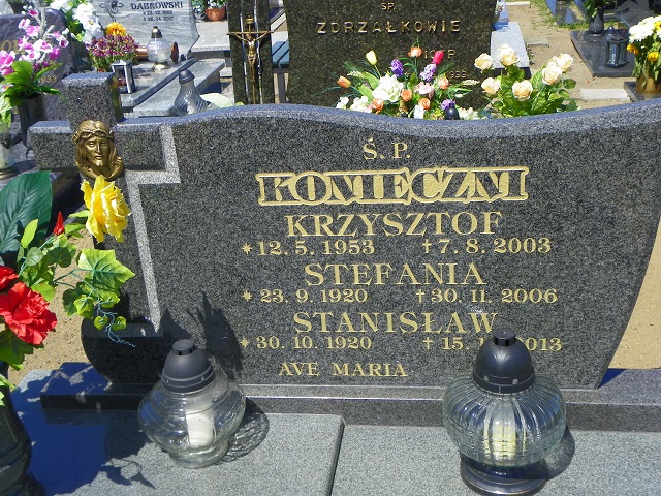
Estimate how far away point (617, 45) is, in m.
5.284
